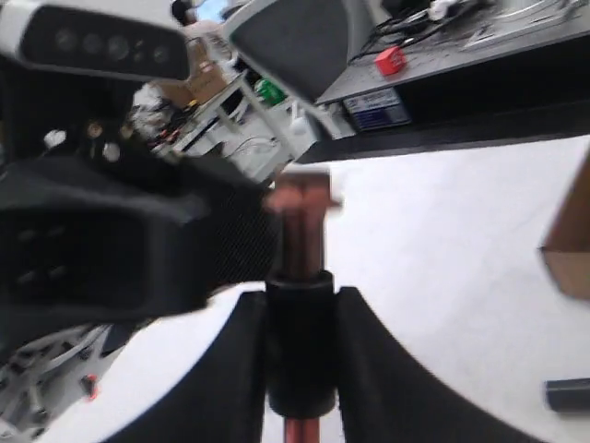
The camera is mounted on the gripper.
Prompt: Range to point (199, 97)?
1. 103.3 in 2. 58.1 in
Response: 1

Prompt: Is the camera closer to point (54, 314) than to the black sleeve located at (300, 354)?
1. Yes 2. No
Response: 2

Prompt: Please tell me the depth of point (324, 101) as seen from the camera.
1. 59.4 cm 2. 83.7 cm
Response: 2

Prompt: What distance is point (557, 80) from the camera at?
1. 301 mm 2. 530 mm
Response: 2

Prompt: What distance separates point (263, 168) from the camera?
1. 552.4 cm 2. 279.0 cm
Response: 2

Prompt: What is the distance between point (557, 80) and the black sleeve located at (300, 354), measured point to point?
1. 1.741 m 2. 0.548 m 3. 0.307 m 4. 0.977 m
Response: 2

